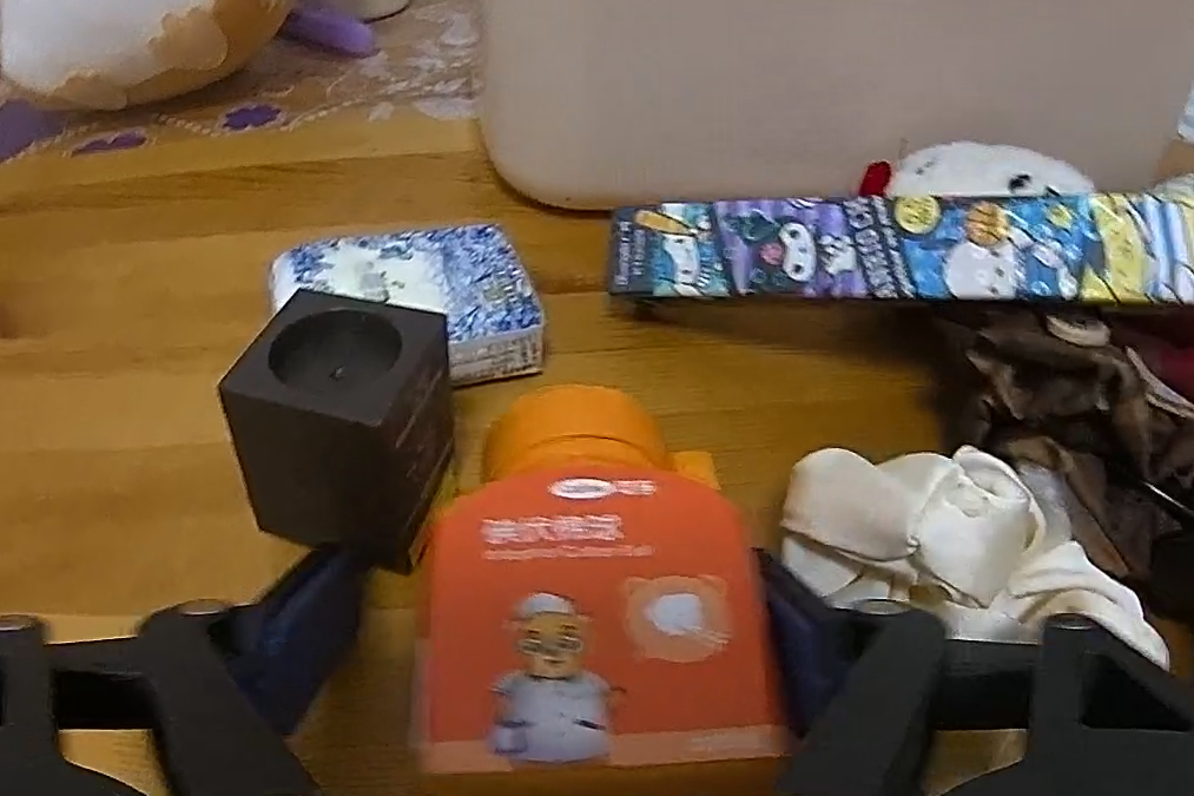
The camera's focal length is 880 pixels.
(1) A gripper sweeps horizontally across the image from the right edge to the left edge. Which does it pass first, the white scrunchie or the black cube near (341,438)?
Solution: the white scrunchie
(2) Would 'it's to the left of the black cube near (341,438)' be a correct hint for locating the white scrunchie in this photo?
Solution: no
